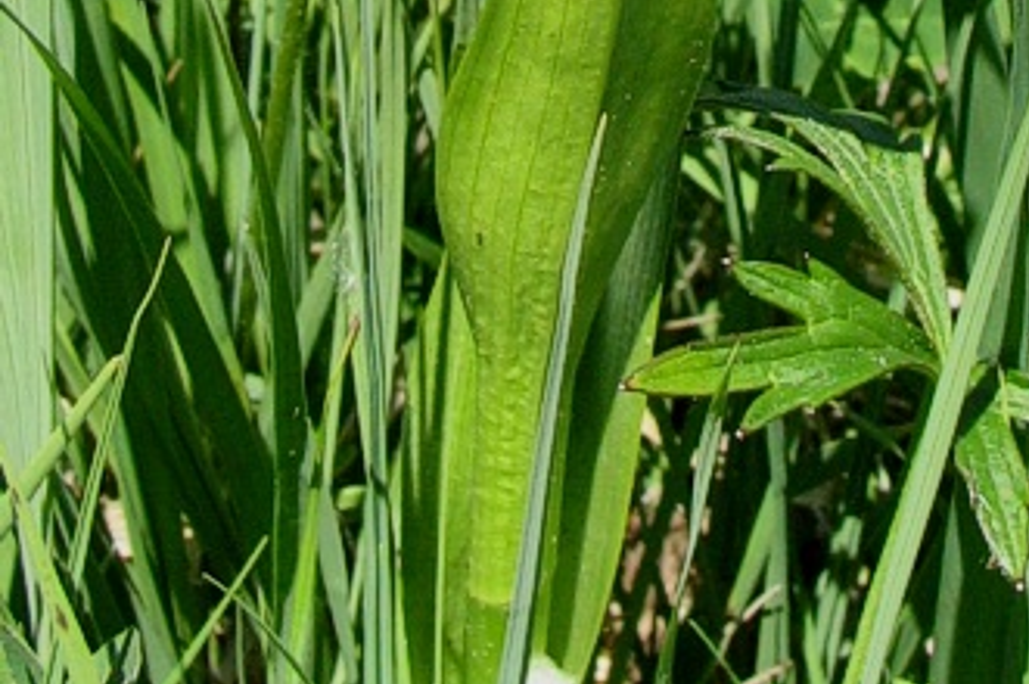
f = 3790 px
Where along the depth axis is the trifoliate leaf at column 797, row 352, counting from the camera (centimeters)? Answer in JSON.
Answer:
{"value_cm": 27.7}
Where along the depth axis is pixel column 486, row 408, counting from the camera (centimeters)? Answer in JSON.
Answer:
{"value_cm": 28.7}
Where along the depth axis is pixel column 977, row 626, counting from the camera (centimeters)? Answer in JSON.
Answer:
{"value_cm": 30.6}
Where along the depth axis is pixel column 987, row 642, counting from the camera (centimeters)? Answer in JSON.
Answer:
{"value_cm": 30.8}
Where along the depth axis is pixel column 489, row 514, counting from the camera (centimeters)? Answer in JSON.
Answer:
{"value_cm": 29.0}
